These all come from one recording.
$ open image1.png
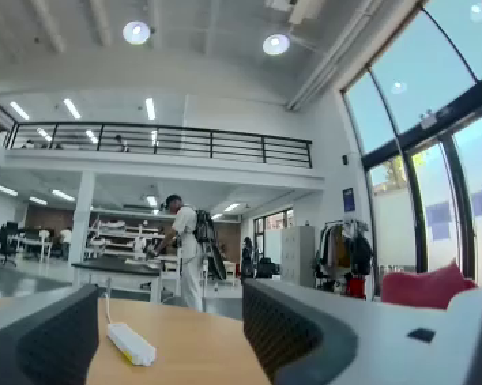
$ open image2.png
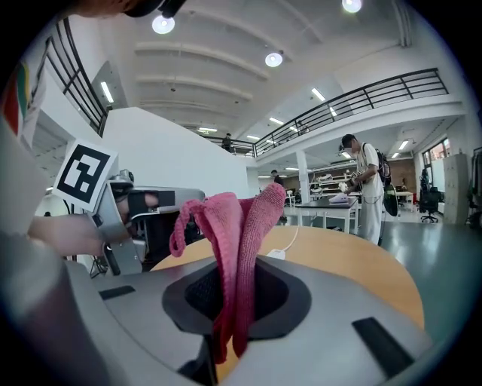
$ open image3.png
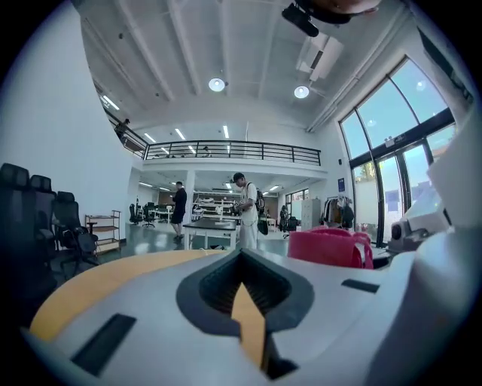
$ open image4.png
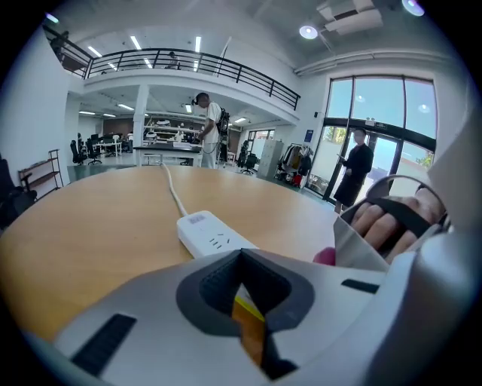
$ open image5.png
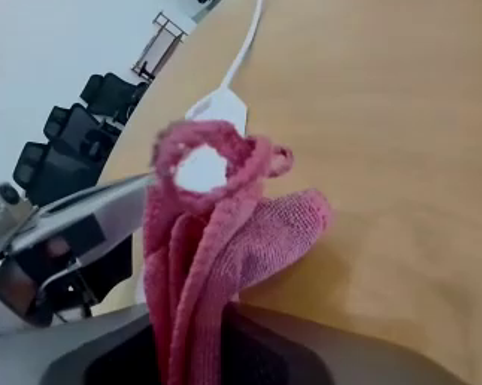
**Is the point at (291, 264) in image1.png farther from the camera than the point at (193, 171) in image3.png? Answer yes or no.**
Yes.

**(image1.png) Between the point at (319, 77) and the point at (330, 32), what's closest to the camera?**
The point at (330, 32).

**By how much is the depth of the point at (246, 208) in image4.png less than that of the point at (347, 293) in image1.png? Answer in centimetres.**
343 cm.

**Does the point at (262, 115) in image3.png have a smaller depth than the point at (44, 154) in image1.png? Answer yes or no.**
No.

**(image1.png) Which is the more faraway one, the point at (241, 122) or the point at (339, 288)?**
The point at (241, 122).

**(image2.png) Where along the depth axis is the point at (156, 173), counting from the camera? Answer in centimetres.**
Roughly 196 cm.

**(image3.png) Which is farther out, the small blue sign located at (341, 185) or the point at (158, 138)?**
The point at (158, 138).

